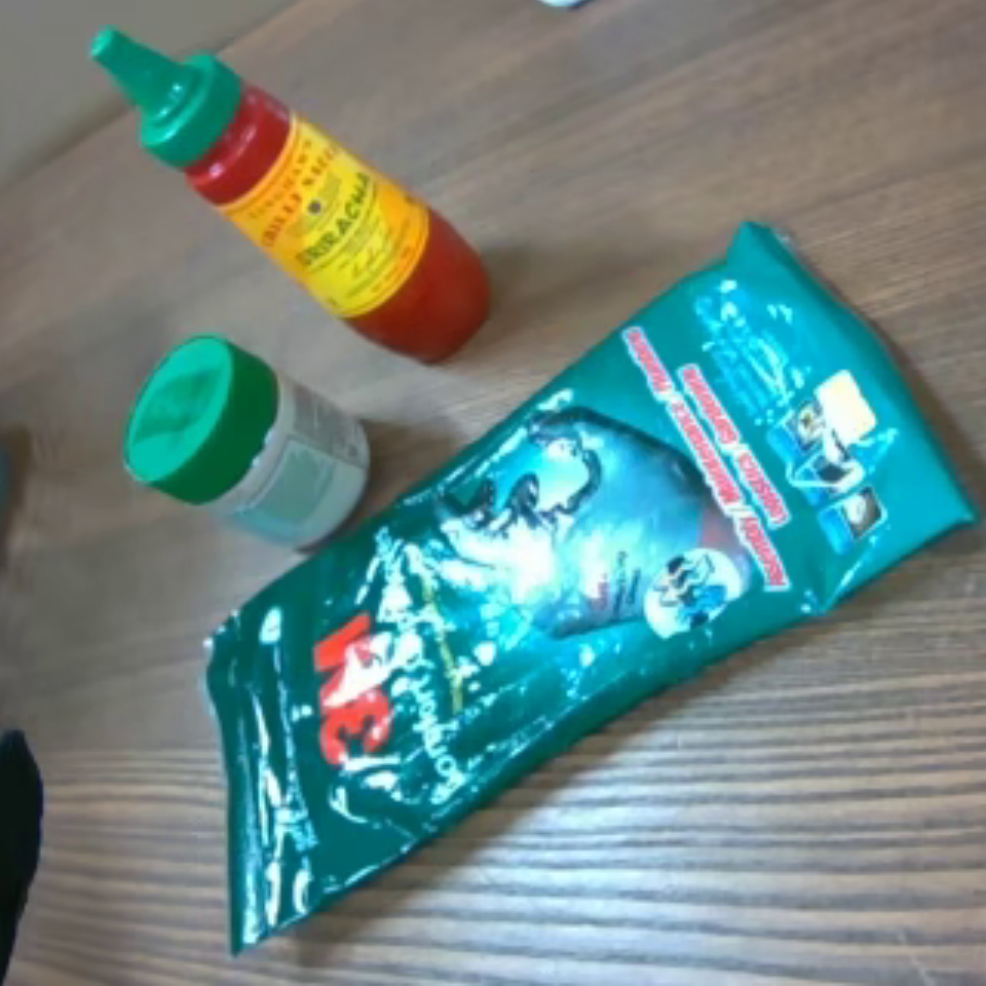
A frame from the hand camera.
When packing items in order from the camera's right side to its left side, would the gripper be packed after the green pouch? yes
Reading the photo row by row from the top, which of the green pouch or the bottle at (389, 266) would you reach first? the bottle
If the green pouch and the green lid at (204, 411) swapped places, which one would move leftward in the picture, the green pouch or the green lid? the green pouch
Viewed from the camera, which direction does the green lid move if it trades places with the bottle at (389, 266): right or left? right
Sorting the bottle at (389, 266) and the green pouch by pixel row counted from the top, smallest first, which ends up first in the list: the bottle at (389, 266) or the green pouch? the bottle
